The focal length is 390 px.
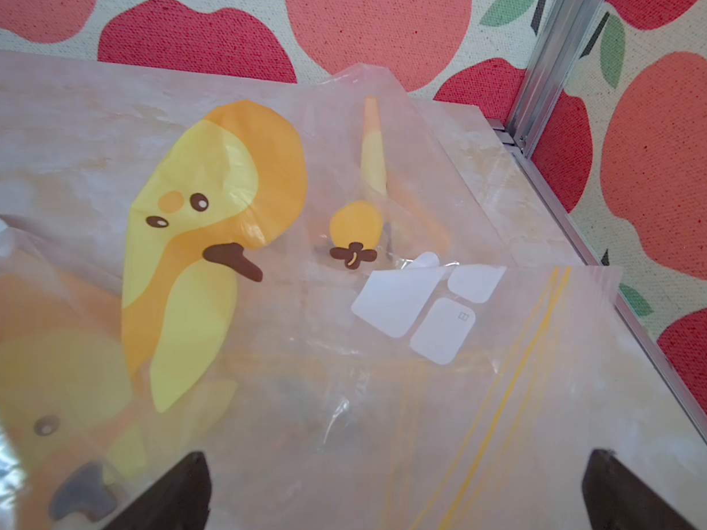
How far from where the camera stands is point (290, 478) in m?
0.163

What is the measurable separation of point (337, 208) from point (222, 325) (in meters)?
0.092

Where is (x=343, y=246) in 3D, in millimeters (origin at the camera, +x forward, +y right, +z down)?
(196, -4, -9)

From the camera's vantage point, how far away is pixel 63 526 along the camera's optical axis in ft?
0.475

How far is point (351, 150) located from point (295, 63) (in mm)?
221

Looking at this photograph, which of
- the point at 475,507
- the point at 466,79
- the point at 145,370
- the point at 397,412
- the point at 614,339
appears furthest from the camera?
the point at 466,79

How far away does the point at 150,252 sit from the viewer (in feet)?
0.495

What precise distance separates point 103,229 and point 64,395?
0.328 ft

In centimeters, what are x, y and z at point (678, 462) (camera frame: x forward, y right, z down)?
(18.8, 17.2, 9.7)

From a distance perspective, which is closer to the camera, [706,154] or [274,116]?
[274,116]

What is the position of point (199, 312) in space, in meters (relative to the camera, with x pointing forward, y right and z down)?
(0.138, -0.052, 0.015)

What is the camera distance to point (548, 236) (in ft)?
0.970

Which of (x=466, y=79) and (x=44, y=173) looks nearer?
(x=44, y=173)

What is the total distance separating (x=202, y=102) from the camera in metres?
0.350

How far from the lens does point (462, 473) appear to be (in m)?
0.173

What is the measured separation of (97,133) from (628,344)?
39.4cm

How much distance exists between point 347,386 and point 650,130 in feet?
1.096

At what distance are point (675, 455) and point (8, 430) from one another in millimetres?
302

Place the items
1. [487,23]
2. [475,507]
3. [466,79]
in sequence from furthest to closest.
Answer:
[466,79], [487,23], [475,507]

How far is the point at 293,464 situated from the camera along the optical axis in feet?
0.544

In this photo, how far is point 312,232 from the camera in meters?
0.196

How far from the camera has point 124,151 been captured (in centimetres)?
28.8

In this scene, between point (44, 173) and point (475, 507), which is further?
point (44, 173)
